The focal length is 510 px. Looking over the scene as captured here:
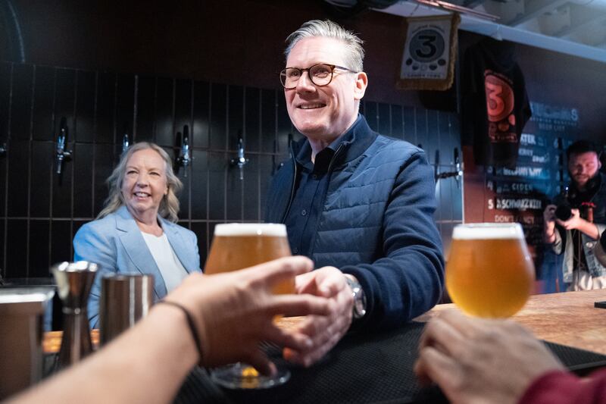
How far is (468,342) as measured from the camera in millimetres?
633

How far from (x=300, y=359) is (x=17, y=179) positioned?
3346mm

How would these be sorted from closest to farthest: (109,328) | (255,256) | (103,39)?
(109,328) → (255,256) → (103,39)

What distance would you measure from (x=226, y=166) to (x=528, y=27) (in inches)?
153

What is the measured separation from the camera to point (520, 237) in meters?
0.88

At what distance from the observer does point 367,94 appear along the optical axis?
480 centimetres

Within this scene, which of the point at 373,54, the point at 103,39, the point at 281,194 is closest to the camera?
the point at 281,194

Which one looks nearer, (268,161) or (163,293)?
(163,293)

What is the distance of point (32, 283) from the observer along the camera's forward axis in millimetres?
2969

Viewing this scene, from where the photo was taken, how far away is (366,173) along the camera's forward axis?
1.73m

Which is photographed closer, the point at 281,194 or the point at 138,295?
the point at 138,295

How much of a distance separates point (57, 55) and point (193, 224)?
5.14 ft

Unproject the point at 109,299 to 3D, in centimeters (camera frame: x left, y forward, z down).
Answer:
(25, 66, 13)

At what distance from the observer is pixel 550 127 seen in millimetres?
6008

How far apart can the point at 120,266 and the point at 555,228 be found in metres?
4.32

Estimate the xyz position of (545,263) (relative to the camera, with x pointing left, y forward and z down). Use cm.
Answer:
(-270, 566, 68)

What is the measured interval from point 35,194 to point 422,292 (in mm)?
3135

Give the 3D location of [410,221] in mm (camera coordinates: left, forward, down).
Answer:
(-304, 1434, 55)

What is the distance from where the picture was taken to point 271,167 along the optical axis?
13.7ft

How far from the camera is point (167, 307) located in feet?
1.85

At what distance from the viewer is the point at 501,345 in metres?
0.60

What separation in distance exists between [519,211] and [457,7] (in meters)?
2.36

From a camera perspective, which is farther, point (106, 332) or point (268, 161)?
point (268, 161)
